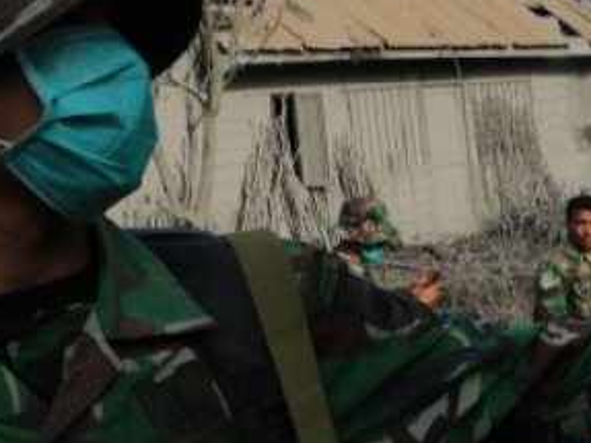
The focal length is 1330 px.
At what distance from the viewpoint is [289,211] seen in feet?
42.8

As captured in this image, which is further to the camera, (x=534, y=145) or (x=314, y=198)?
(x=534, y=145)

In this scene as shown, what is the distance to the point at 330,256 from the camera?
1608mm

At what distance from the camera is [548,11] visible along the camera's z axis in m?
18.7

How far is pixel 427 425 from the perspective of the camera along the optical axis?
1569mm

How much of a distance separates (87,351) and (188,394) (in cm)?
12

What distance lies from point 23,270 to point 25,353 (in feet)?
0.34

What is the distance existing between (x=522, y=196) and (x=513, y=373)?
51.5ft

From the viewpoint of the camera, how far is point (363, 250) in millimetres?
6670

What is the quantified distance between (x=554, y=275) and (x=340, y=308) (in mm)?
5336

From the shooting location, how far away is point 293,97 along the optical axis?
590 inches

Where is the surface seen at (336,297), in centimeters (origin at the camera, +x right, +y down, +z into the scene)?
(5, 9, 158)

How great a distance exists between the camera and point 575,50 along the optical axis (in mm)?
17646

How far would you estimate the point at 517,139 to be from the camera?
679 inches

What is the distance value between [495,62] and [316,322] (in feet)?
52.8

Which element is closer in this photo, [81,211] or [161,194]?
[81,211]

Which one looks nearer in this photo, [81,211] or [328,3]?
[81,211]

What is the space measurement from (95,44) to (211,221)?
1093cm

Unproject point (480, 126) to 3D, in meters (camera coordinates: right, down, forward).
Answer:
(2.37, -1.22, 16.97)

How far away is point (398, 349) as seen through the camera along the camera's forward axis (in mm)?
1576

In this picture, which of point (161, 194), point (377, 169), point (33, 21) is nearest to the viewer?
point (33, 21)

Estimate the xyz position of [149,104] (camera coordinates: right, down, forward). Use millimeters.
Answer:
(-163, -132, 1530)

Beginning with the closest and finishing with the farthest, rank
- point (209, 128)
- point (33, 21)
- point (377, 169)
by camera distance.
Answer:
point (33, 21) → point (209, 128) → point (377, 169)
